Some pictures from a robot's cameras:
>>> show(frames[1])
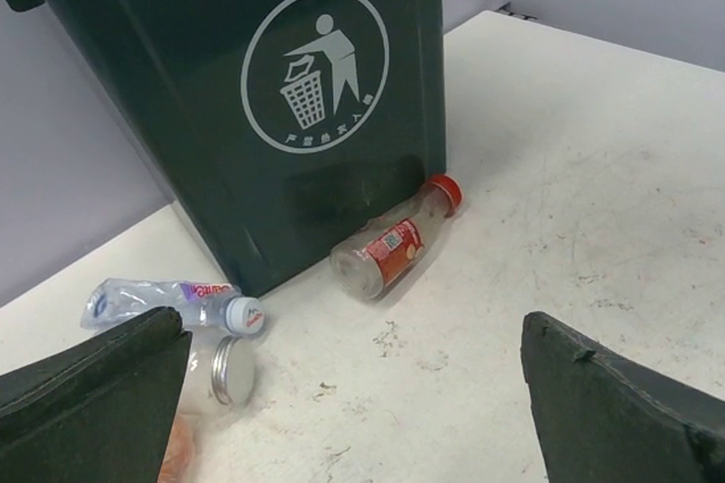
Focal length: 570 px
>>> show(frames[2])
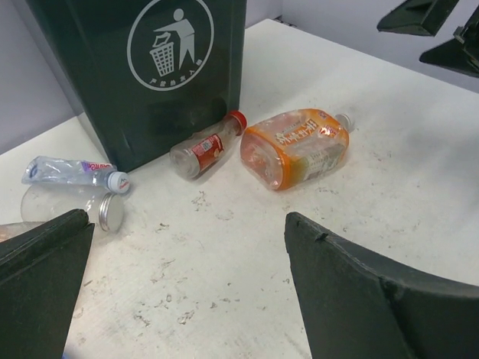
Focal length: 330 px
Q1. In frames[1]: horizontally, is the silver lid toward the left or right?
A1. Left

